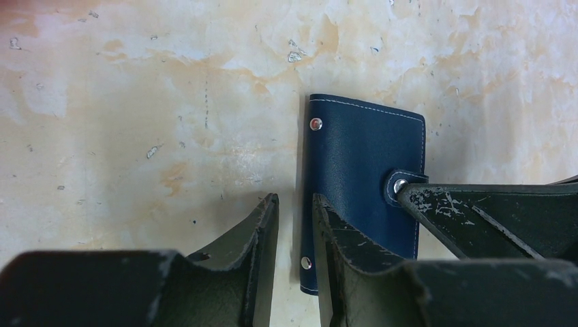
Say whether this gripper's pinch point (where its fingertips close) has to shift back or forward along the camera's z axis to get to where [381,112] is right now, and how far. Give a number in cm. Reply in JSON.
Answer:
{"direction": "forward", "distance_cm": 2.2}

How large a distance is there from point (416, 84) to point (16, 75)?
0.683 feet

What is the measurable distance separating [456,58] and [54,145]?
0.250 meters

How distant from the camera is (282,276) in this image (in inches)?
6.23

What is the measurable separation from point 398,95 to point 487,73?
0.344 feet

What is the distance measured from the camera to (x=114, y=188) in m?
0.121

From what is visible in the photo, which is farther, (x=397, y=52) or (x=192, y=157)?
(x=397, y=52)

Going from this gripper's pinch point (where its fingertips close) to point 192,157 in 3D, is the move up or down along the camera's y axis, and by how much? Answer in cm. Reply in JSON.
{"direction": "up", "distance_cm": 2.2}

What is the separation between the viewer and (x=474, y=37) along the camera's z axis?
0.750 ft

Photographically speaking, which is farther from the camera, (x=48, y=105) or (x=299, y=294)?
(x=299, y=294)

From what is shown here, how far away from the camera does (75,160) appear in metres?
0.115

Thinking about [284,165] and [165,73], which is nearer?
[165,73]

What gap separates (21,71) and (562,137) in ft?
1.398

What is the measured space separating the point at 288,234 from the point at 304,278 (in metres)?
0.025

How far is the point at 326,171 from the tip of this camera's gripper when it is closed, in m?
0.025

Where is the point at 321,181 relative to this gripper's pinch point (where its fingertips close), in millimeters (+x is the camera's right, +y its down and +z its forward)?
(15, -10, 8)

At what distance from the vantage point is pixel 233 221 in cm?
14.5

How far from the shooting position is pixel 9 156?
106mm

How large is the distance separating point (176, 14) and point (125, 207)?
0.087 meters

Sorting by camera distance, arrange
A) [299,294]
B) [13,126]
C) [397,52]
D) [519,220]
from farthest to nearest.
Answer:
1. [397,52]
2. [299,294]
3. [519,220]
4. [13,126]

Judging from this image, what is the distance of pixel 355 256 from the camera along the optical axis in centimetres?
8.1

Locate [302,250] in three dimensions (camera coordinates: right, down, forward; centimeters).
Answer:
(0.5, 4.7, 16.0)

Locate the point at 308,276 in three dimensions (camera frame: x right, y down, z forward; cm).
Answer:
(0.8, 6.1, 15.8)

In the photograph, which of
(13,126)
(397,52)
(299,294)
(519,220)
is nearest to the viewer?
(13,126)

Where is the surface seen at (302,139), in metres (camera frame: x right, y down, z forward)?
(0.005, -0.013, 0.161)

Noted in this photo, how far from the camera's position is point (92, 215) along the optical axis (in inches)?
4.63

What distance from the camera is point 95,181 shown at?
0.118 m
